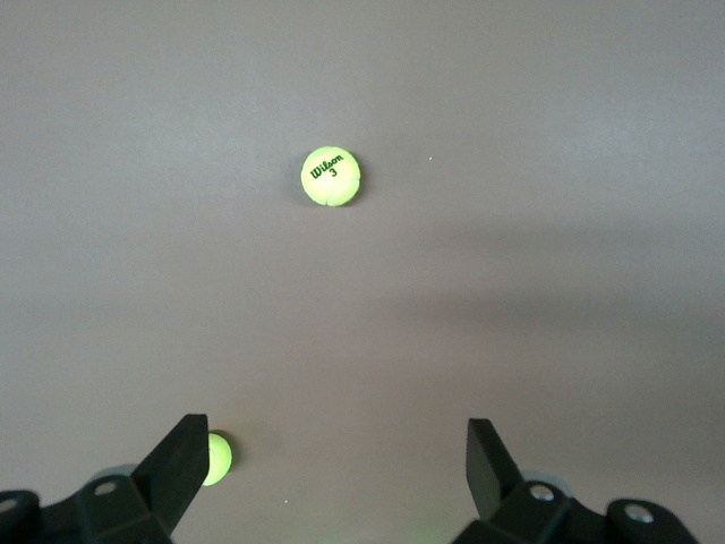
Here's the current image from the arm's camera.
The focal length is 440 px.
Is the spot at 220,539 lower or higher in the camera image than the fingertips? lower
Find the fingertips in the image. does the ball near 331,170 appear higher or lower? higher
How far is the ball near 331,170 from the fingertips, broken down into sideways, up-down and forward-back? 2.9 cm left / 15.1 cm up / 33.9 cm forward
